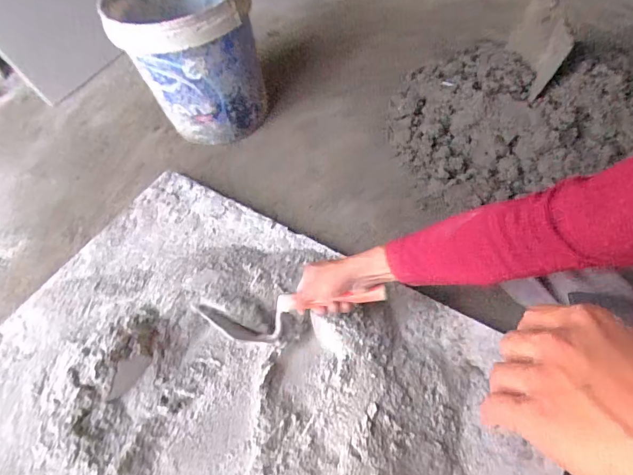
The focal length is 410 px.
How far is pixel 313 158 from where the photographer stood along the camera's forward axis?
3.228 ft

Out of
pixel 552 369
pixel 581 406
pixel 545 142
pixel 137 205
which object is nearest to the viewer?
pixel 581 406

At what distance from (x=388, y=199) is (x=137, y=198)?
1.779ft

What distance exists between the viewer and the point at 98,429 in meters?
0.638

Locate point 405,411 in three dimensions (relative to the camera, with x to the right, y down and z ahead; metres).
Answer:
(0.131, 0.253, 0.587)

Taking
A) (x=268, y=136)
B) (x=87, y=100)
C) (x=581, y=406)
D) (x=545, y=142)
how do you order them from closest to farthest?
1. (x=581, y=406)
2. (x=545, y=142)
3. (x=268, y=136)
4. (x=87, y=100)

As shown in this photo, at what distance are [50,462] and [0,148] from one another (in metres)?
0.864

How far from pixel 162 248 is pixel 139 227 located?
7.4cm

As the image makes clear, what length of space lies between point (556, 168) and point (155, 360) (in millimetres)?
808

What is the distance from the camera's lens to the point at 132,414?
0.653 meters

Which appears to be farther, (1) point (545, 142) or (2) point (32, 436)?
(1) point (545, 142)

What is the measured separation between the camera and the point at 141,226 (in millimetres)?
869

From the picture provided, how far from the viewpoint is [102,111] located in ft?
3.760

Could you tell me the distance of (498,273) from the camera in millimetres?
434

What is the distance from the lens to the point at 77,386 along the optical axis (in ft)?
2.074

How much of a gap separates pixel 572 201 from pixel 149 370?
64.6 centimetres

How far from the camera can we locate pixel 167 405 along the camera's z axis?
65.4 centimetres

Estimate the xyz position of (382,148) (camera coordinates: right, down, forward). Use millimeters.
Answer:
(159, -211, 948)

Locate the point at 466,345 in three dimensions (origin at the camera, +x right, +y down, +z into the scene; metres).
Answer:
(0.253, 0.182, 0.666)

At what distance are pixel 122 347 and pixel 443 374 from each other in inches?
19.86

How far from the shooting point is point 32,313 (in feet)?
2.609

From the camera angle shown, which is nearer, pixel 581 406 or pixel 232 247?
pixel 581 406

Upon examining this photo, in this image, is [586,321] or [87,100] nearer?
[586,321]
